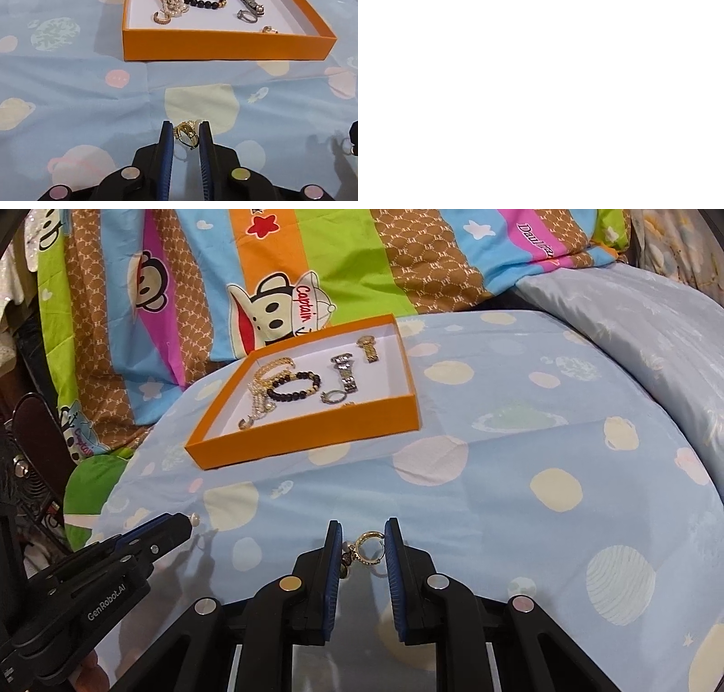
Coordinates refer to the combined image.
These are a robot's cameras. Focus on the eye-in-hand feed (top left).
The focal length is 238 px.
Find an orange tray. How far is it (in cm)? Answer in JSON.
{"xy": [224, 47], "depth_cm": 19.5}
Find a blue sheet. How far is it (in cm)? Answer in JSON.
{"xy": [49, 105], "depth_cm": 15.6}
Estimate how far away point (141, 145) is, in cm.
14.7
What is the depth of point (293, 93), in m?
0.190
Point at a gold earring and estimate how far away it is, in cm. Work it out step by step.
Position in the image: (185, 134)
Opposite edges: (183, 122), (188, 147)
Span in the image = sqrt((188 - 183)^2 + (147 - 122)^2) = 25 px
True span: about 1.7 cm
Depth = focal length * true span / span in the image = 238 * 1.7 / 25 = 16.2 cm
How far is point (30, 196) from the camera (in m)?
0.108
